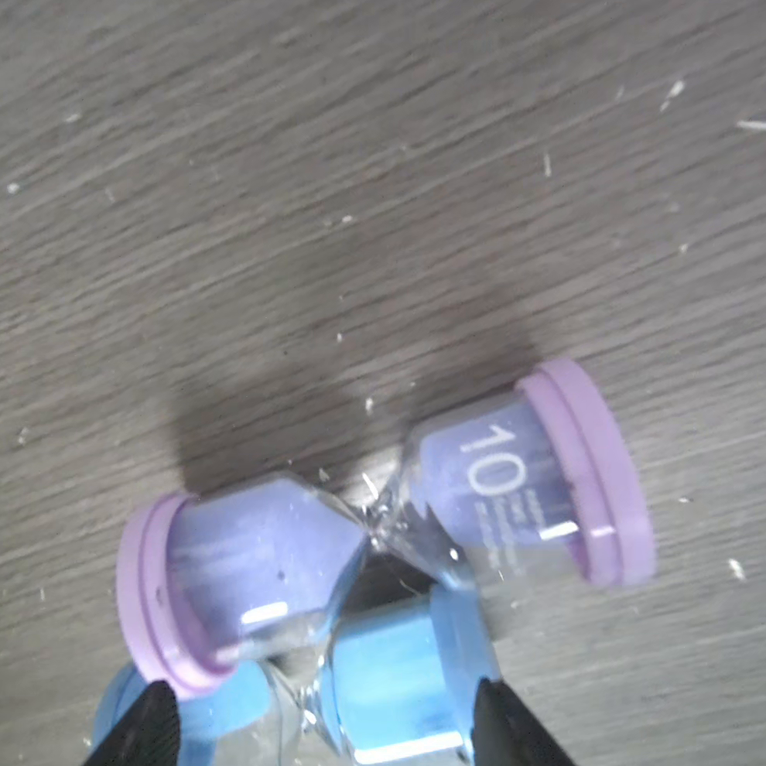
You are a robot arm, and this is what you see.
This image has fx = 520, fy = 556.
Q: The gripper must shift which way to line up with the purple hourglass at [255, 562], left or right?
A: left
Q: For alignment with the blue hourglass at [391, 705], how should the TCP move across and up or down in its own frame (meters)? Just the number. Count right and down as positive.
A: [0.010, 0.023]
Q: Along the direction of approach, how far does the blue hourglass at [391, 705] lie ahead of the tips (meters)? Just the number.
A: 0.016
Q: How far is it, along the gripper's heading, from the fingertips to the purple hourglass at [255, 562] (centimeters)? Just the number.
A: 2.5
